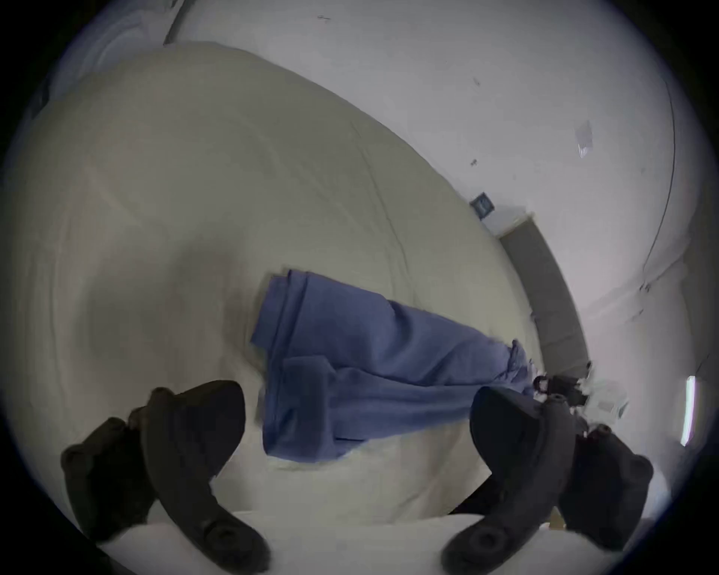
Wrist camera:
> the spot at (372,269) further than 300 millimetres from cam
No.
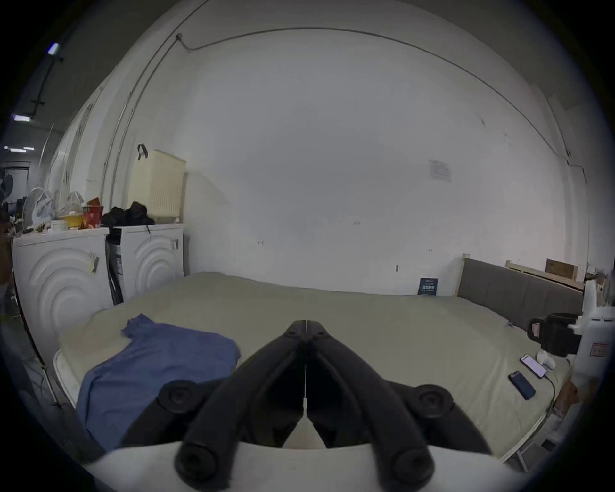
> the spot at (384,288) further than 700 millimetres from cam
Yes.
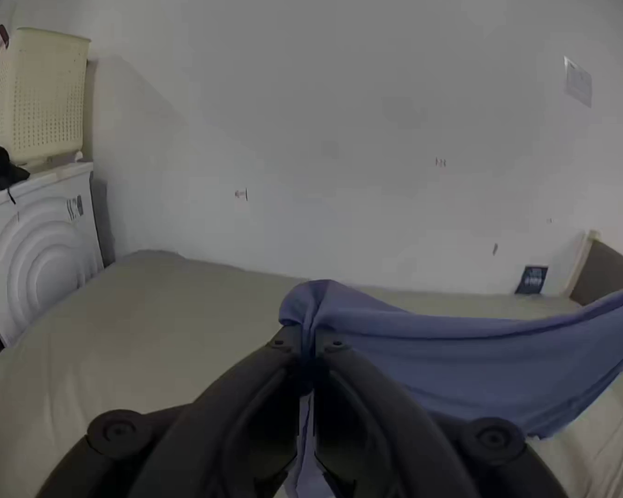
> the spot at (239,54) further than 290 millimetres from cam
Yes.
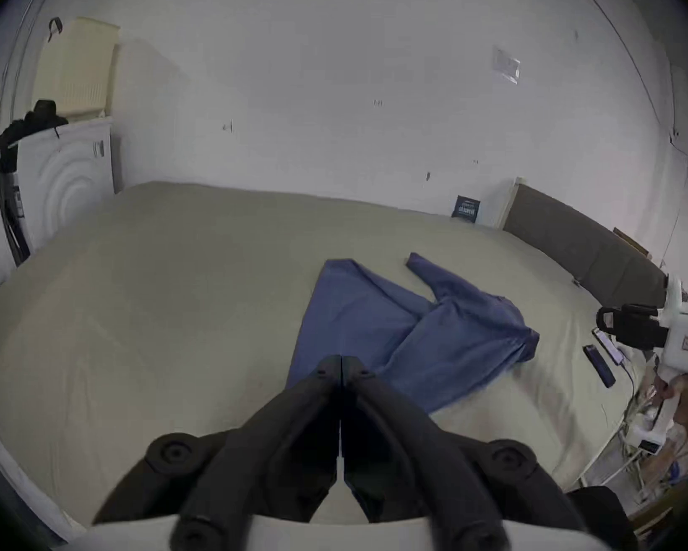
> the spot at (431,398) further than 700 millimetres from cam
No.
